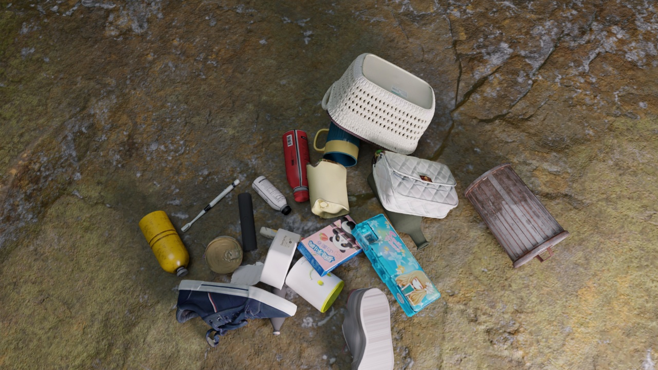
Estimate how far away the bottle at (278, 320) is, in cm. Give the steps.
Edge pixels: (279, 288), (276, 335)
True span across the view ≈ 10.5 cm
Span in the image = √((279 − 276)² + (335 − 288)²) = 47 px
Focal length ≈ 470 px
Distance from the camera = focal length × true span ÷ span in the image = 470 × 10.5 ÷ 47 = 105.0 cm
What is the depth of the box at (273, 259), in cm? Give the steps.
Edge pixels: (230, 282), (300, 235)
True span across the view ≈ 18.9 cm
Span in the image = √((300 − 230)² + (282 − 235)²) = 84 px
Distance from the camera = focal length × true span ÷ span in the image = 470 × 18.9 ÷ 84 = 105.8 cm
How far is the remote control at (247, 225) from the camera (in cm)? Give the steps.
Edge pixels: (244, 192), (250, 251)
True span across the view ≈ 14.5 cm
Span in the image = √((250 − 244)² + (251 − 192)²) = 59 px
Distance from the camera = focal length × true span ÷ span in the image = 470 × 14.5 ÷ 59 = 115.5 cm
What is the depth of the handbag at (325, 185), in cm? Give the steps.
Edge pixels: (327, 159), (327, 218)
True span across the view ≈ 13.8 cm
Span in the image = 218 − 159 = 59 px
Distance from the camera = focal length × true span ÷ span in the image = 470 × 13.8 ÷ 59 = 109.9 cm
